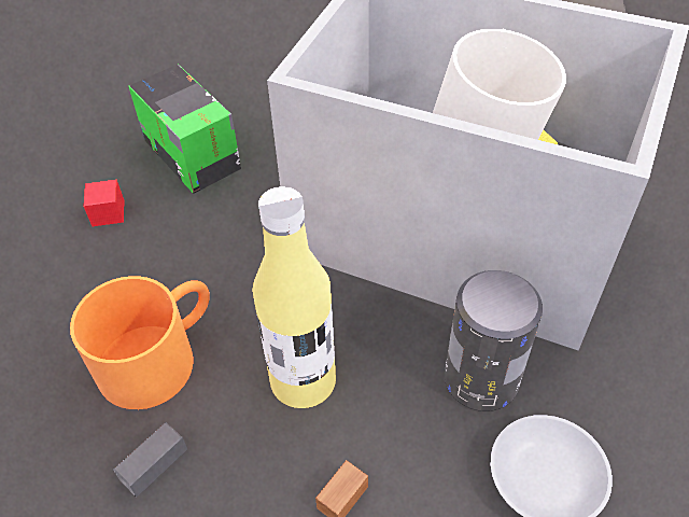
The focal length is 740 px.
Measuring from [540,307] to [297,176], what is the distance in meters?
0.24

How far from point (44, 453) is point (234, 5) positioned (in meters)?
0.70

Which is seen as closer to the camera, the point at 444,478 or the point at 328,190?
the point at 444,478

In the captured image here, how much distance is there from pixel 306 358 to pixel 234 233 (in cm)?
24.0

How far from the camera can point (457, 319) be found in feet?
1.92

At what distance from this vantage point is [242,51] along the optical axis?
1.00 meters

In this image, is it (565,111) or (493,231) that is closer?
(493,231)

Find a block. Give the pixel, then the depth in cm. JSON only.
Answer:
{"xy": [151, 459], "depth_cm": 60.1}

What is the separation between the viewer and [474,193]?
597mm

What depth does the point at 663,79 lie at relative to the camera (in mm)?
589

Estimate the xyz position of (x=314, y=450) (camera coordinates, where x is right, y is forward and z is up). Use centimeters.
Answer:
(-2.5, 62.9, -16.4)

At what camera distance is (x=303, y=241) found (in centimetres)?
51.7

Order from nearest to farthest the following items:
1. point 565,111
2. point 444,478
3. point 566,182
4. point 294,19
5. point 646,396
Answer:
point 566,182
point 444,478
point 646,396
point 565,111
point 294,19

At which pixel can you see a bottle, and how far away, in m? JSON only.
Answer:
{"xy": [293, 305], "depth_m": 0.543}

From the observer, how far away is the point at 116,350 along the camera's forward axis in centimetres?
69.3

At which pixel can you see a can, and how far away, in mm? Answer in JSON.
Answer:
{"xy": [491, 338], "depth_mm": 561}

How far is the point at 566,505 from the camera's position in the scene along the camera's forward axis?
591mm

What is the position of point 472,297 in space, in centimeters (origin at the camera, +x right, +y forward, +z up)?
(9.9, 57.8, -3.1)

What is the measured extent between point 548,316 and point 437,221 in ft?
0.45

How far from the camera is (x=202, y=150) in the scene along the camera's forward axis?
79.6cm
